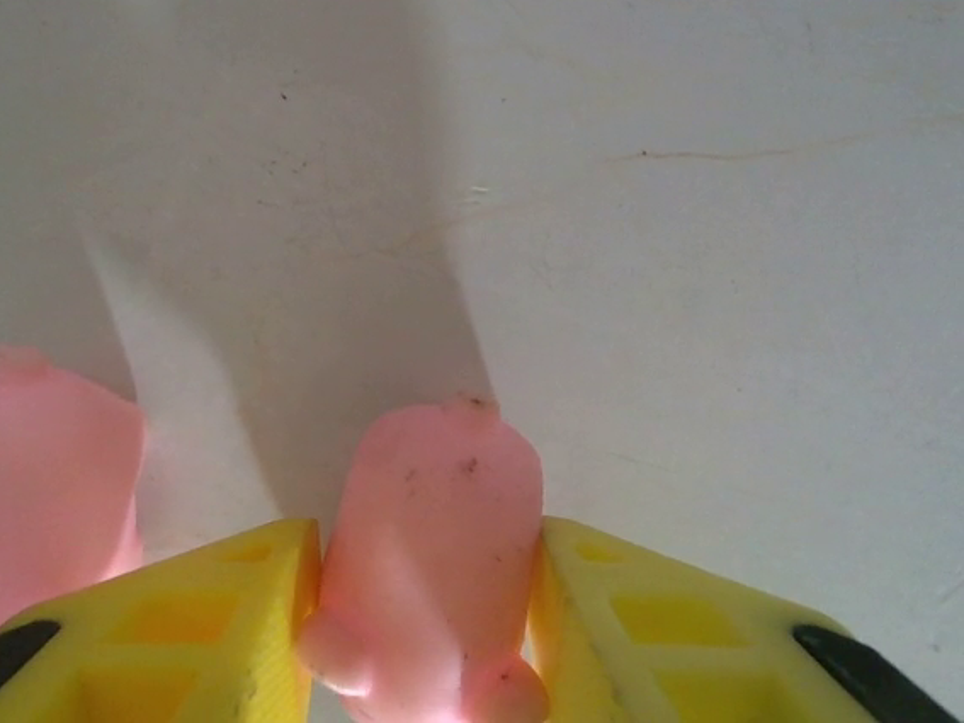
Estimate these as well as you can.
1. Find: distance between gripper tips and the pink pig located at (429, 502). Answer in mm. A rough figure will do.
14 mm
